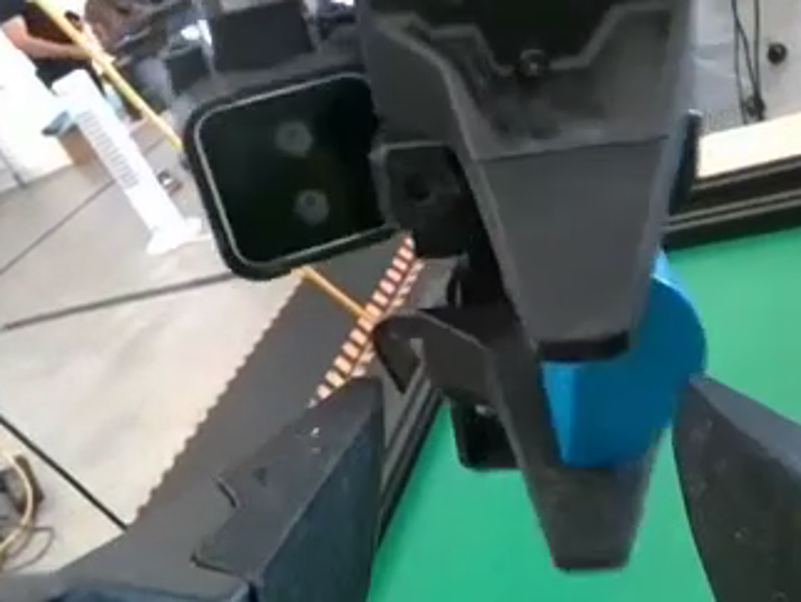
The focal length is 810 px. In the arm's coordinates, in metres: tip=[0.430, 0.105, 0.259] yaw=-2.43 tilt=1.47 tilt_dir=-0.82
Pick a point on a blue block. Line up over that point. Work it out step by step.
Blue block: pixel (630, 384)
Going straight down, the gripper lands at: (604, 571)
Offset right in the picture ≈ 0.015 m
Offset up in the picture ≈ 0.019 m
Picture right, in the arm's axes = (cos(yaw), sin(yaw)) = (cos(-2.43), sin(-2.43)) = (-0.757, -0.653)
Picture up, in the arm's axes = (-sin(yaw), cos(yaw)) = (0.653, -0.757)
Move = offset right × picture right + offset up × picture up = 0.015 × (-0.757, -0.653) + 0.019 × (0.653, -0.757) = (0.001, -0.024) m
Target = tip + move = (0.430, 0.105) + (0.001, -0.024) = (0.431, 0.081) m
Distance to move = √(0.001² + (-0.024)²) = 0.024 m
Lined up before the move (within 0.02 m)? 0.024 ≥ 0.02, so no
